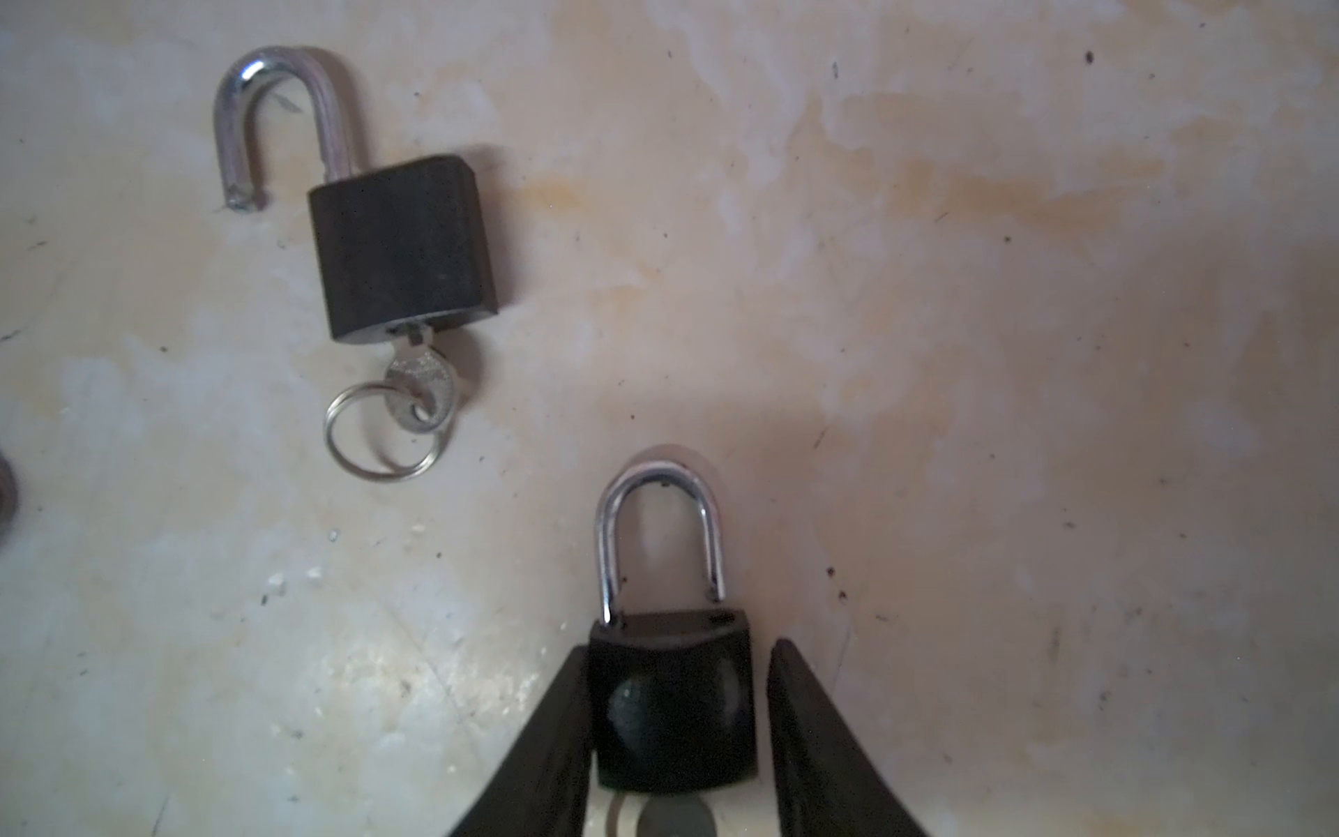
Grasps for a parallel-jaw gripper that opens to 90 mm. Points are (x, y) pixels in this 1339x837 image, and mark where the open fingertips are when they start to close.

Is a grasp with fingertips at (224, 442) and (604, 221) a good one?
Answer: Yes

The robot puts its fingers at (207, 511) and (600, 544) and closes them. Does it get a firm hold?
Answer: No

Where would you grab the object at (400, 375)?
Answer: [[289, 338], [557, 317]]

